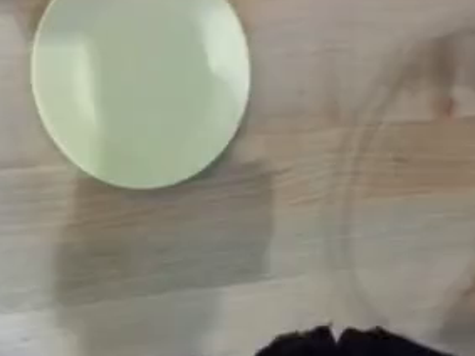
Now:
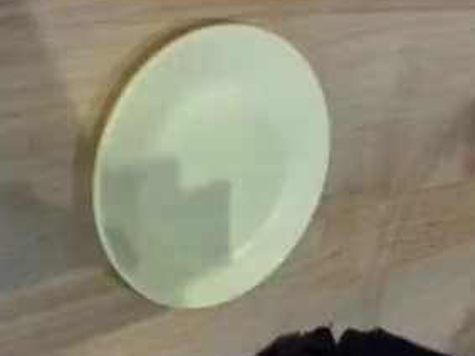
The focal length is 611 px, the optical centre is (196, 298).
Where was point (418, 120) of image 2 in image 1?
[363, 51]
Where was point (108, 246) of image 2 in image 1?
[46, 120]
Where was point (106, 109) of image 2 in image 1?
[45, 17]
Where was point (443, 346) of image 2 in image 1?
[446, 301]
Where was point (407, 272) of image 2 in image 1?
[377, 206]
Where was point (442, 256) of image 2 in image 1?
[424, 197]
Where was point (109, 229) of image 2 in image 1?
[49, 108]
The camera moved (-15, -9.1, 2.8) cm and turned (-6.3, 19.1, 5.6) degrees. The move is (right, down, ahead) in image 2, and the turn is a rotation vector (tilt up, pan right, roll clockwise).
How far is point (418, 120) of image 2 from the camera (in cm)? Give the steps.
Match in image 1: (363, 51)
Lens distortion: small
Without the rotation = (363, 51) rotated by (6.3, -19.1, -5.6) degrees = (130, -29)
Disparity in x = 130 - 418 = -288 px
Pixels from centre = 130 - 196 = -66 px
Depth = (focal length · move right - pixels from centre · move ahead) / disparity = (611 · (-15) - (-66) · 2.8) / (-288) = (-9165 - (-184.8)) / (-288) = -8980.2 / (-288) = 31.2 cm
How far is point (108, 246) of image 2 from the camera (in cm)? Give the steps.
Match in image 1: (46, 120)
Lens distortion: small
Without the rotation = (46, 120) rotated by (6.3, -19.1, -5.6) degrees = (-237, 37)
Disparity in x = -237 - 108 = -345 px
Pixels from centre = -237 - 196 = -433 px
Depth = (focal length · move right - pixels from centre · move ahead) / disparity = (611 · (-15) - (-433) · 2.8) / (-345) = (-9165 - (-1212.4)) / (-345) = -7952.6 / (-345) = 23.1 cm
